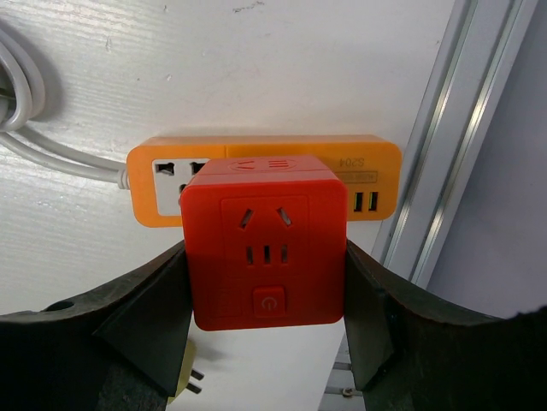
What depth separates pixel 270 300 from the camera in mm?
123

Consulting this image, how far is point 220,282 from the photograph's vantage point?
0.121 metres

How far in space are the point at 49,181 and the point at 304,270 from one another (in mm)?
188

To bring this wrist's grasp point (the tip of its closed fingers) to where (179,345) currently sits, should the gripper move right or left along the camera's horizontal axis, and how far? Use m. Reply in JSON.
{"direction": "left", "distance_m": 0.030}

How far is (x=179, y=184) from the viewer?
0.191m

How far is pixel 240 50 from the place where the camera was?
0.201 meters

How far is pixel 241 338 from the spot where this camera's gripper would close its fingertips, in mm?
152

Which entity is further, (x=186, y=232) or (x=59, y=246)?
(x=59, y=246)

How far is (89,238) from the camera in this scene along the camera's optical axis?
9.08 inches

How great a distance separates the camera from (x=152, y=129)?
0.693ft

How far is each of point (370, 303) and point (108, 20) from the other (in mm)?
205

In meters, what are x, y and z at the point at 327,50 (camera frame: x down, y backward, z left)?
(-0.094, -0.205, -0.029)

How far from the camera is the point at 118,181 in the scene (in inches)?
8.59

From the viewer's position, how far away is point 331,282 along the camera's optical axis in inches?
4.93

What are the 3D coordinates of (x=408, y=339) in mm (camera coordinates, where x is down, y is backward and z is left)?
(26, -65, -25)

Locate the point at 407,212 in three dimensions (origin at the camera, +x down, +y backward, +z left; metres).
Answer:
(0.007, -0.261, -0.099)

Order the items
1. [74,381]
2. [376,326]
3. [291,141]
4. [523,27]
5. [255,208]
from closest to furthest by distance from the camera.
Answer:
[74,381] < [376,326] < [255,208] < [291,141] < [523,27]

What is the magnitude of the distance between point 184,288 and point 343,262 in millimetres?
59

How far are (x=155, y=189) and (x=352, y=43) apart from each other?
0.147m

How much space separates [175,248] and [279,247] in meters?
0.041

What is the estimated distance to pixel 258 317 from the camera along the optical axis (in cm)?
12.5

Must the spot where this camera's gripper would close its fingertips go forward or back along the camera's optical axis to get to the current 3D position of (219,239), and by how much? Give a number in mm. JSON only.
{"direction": "back", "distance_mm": 32}

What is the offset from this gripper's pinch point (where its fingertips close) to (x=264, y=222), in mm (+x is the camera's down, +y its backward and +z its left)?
(-12, 32, 0)

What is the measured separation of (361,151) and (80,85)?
0.173m

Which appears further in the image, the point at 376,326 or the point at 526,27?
the point at 526,27

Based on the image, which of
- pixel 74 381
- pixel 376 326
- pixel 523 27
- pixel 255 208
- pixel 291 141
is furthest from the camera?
pixel 523 27

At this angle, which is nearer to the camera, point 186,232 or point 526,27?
point 186,232
